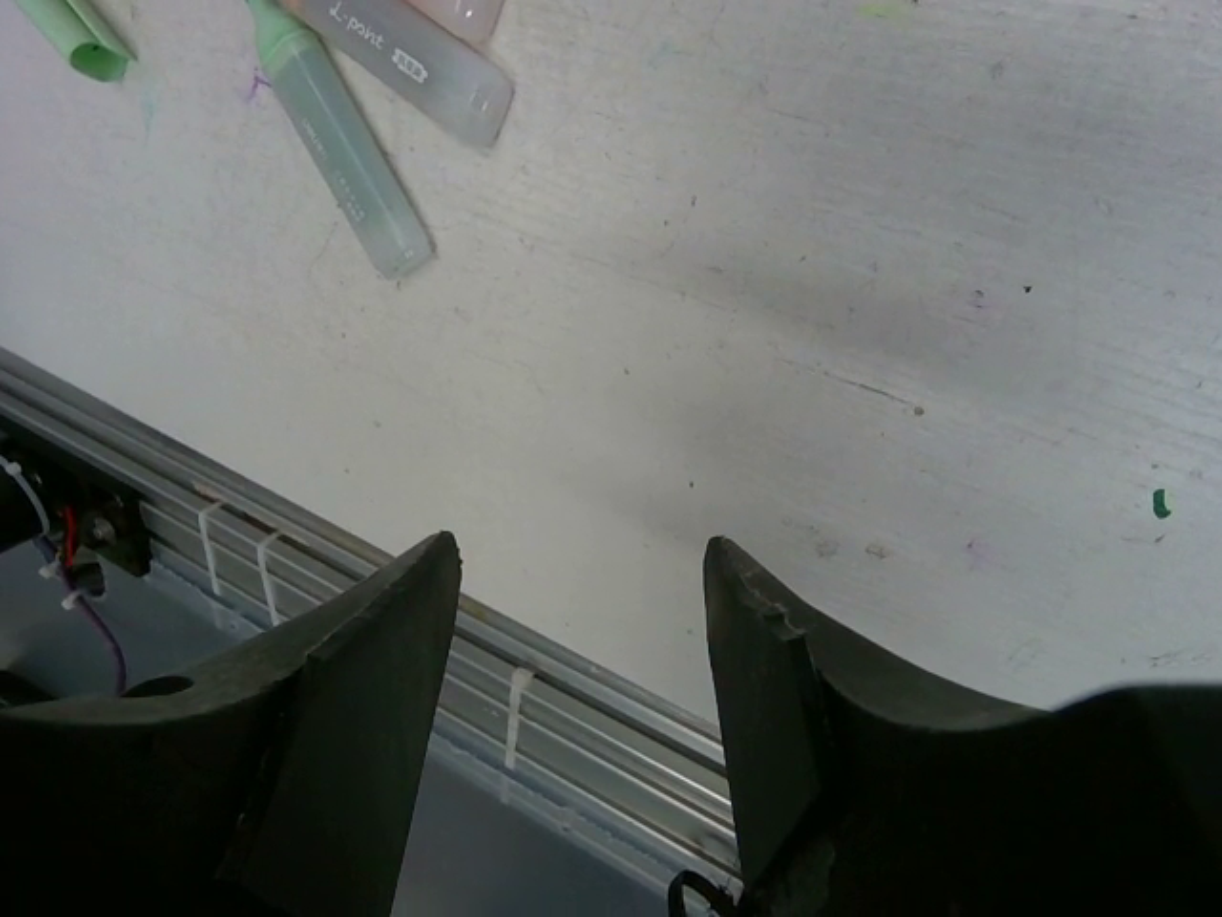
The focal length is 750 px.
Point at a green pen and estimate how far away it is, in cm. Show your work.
Position in the image: (302, 77)
Edge pixels: (308, 147), (362, 118)
Apparent size = sqrt((362 - 308)**2 + (147 - 118)**2) = 61 px
Physical size ~ 2.1 cm
Depth = focal length * physical size / apparent size = 750 * 2.1 / 61 = 25.8 cm
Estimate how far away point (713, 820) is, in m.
0.330
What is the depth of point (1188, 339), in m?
0.169
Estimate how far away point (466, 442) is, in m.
0.295
